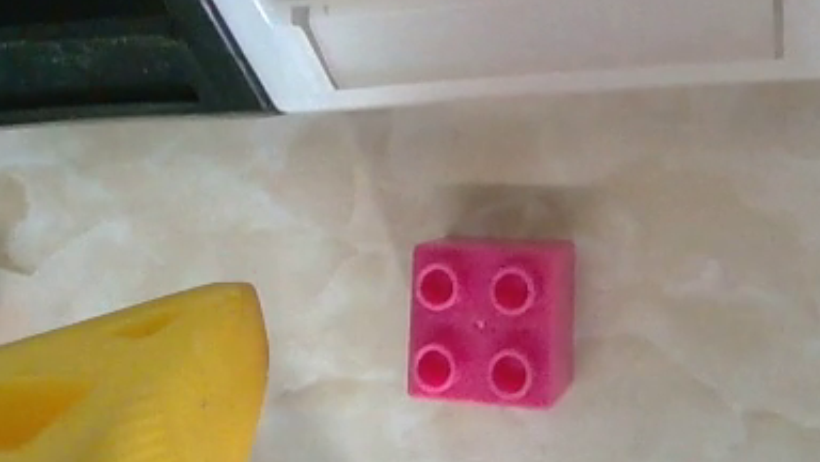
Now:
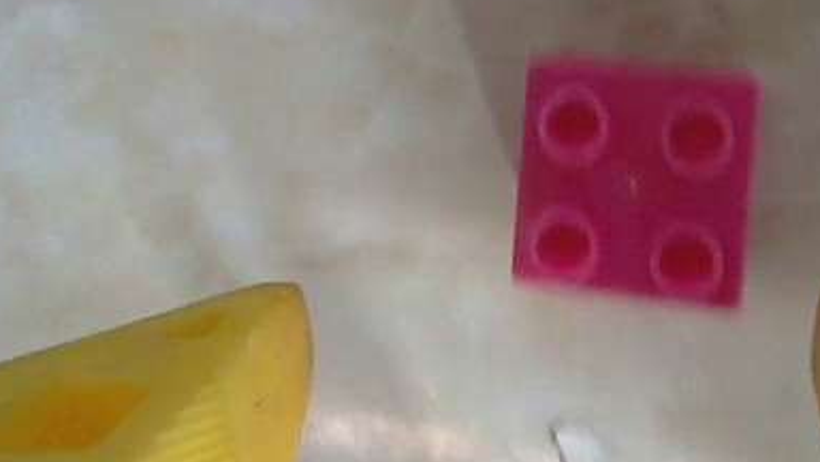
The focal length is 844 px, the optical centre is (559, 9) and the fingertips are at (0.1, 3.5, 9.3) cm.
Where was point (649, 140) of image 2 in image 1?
[483, 293]
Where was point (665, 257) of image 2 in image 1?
[495, 374]
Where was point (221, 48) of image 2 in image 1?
[227, 244]
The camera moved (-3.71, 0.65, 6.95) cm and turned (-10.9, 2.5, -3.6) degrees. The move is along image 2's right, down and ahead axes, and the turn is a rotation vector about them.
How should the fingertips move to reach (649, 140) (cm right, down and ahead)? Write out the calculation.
In image 1: (483, 293)
Lens distortion: small
Without the rotation = (483, 293) rotated by (10.9, -2.5, 3.6) degrees = (438, 118)
Shift in x = 438 − 649 = -211 px
Pixels from centre = 438 − 559 = -121 px
Depth = (focal length × move right − pixels from centre × move ahead) ÷ shift = (844 × (-3.71) − (-121) × 6.95) ÷ (-211) = (-3131.24 − (-840.95)) ÷ (-211) = -2290.29 ÷ (-211) = 10.9 cm
Right of the camera = (x − centre x) × depth ÷ focal length = (649 − 559) × 10.9 ÷ 844 = 1.2 cm
Down from the camera = (y − centre y) × depth ÷ focal length = (140 − 9) × 10.9 ÷ 844 = 1.7 cm
From the fingertips = (right, down, depth) − fingertips = (1.2, 1.7, 10.9) − (0.1, 3.5, 9.3) = (1.1, -1.8, 1.6) cm
Between the fingers? no
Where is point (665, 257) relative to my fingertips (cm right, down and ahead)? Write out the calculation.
In image 1: (495, 374)
Lens distortion: small
Without the rotation = (495, 374) rotated by (10.9, -2.5, 3.6) degrees = (446, 192)
Shift in x = 446 − 665 = -219 px
Pixels from centre = 446 − 559 = -113 px
Depth = (focal length × move right − pixels from centre × move ahead) ÷ shift = (844 × (-3.71) − (-113) × 6.95) ÷ (-219) = (-3131.24 − (-785.35)) ÷ (-219) = -2345.89 ÷ (-219) = 10.7 cm
Right of the camera = (x − centre x) × depth ÷ focal length = (665 − 559) × 10.7 ÷ 844 = 1.3 cm
Down from the camera = (y − centre y) × depth ÷ focal length = (257 − 9) × 10.7 ÷ 844 = 3.1 cm
From the fingertips = (right, down, depth) − fingertips = (1.3, 3.1, 10.7) − (0.1, 3.5, 9.3) = (1.2, -0.4, 1.4) cm
Between the fingers? maybe
